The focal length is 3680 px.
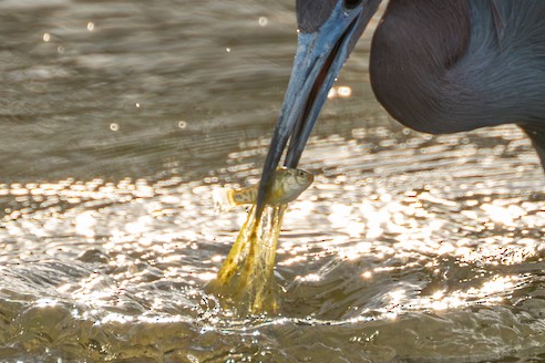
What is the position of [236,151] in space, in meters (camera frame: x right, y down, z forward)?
(-0.13, -0.11, 13.78)

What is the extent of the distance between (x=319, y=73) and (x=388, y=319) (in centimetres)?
111

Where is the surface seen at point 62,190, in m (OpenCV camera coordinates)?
(-0.74, 0.03, 13.04)

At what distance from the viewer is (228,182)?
43.1ft

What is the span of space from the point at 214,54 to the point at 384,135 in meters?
2.06

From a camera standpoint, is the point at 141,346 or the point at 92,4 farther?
the point at 92,4

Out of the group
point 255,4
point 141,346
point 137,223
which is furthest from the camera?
point 255,4

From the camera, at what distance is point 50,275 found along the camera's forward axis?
11.2 meters

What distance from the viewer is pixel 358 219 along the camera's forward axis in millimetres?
12415

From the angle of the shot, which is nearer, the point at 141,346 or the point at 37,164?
the point at 141,346

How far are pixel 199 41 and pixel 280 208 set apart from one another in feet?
20.3

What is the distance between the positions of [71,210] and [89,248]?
0.81 meters

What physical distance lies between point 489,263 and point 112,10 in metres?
5.88

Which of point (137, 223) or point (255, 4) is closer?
point (137, 223)

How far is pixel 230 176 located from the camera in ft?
43.4

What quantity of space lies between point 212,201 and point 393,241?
38.8 inches

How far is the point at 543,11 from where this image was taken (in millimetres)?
11463

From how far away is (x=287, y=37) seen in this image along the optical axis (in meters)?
16.5

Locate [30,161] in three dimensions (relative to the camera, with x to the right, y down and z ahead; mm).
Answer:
(-897, -76, 13695)

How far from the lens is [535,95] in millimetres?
11422

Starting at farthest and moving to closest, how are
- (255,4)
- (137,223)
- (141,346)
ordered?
(255,4)
(137,223)
(141,346)

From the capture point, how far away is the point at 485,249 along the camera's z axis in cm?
1196

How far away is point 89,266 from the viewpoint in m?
11.5
